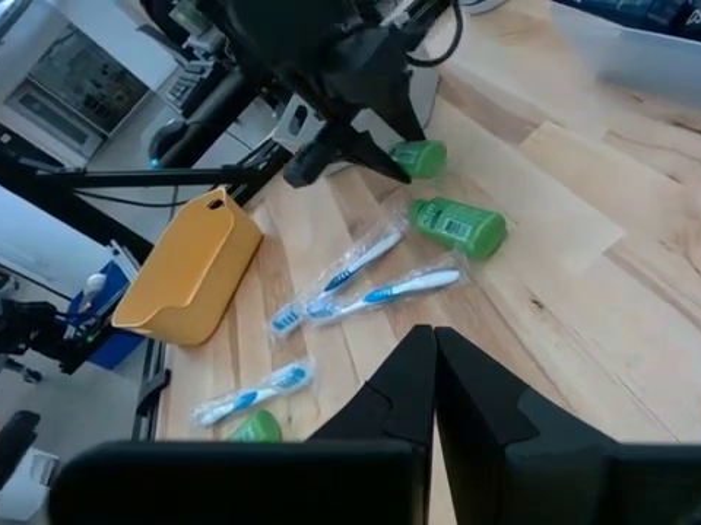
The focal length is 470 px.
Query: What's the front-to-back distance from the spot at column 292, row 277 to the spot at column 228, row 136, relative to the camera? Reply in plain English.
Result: Taking the spot at column 292, row 277 as the reference, the spot at column 228, row 136 is farther away by 0.605 m.
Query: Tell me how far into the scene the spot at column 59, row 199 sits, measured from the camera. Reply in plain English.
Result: The distance from the camera to the spot at column 59, row 199 comes out to 0.716 m.
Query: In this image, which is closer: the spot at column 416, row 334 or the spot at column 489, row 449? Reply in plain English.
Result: Out of the spot at column 416, row 334 and the spot at column 489, row 449, closest to the camera is the spot at column 489, row 449.
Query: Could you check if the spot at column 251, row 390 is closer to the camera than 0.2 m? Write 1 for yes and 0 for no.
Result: 0
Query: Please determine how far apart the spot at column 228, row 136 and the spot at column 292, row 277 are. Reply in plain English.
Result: The distance of the spot at column 228, row 136 from the spot at column 292, row 277 is about 0.719 m.
